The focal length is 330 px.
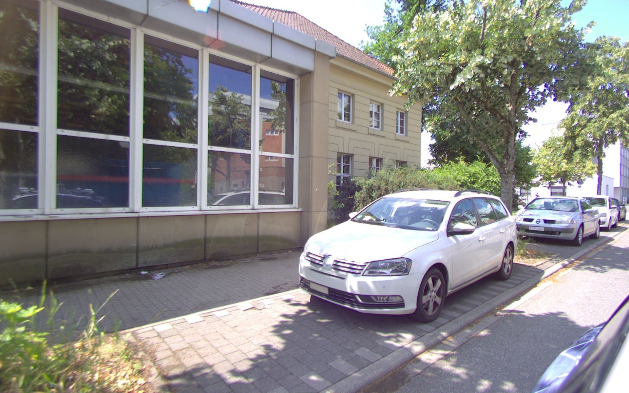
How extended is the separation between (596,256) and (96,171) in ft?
35.6

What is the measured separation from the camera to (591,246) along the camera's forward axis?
29.8 feet

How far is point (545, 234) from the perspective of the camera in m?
9.38

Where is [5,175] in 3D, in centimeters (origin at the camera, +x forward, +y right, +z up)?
(504, -473, 26)

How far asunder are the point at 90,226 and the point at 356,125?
14.3 m

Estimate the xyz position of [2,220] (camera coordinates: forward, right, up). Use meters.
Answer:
(4.33, -4.10, -0.35)

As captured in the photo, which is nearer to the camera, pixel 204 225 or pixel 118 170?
pixel 118 170

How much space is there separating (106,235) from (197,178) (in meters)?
1.80

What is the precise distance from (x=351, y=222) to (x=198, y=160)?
329 cm

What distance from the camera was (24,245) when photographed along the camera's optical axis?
4517 millimetres

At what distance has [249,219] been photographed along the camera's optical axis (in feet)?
22.4

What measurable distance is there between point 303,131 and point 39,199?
5.05 m

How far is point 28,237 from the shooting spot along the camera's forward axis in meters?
4.52

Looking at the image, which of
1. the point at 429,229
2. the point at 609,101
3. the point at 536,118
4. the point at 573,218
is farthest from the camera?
the point at 609,101

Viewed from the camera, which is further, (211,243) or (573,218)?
(573,218)

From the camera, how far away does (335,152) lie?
16518 mm

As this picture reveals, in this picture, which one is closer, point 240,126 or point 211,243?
point 211,243

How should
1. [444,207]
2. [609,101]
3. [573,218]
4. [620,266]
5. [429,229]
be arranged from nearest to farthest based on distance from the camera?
[429,229], [444,207], [620,266], [573,218], [609,101]

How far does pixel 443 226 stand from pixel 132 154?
16.5 feet

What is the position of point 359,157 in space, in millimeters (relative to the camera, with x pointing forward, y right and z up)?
(17759, 2681, 1840)

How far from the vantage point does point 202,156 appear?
6.33m

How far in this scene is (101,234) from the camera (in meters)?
5.11

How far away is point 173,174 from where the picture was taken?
23.9 ft
